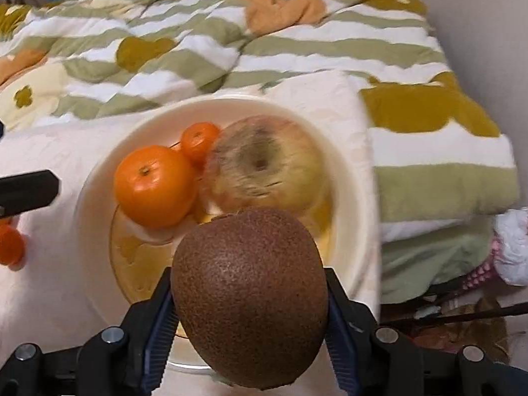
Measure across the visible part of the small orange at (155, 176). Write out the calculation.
Actual span ≈ 5.5 cm
Edge pixels: (155, 145), (155, 228)
Apparent span = 228 − 145 = 83 px
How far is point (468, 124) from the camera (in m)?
0.334
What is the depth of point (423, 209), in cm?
35.6
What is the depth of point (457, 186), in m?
0.334
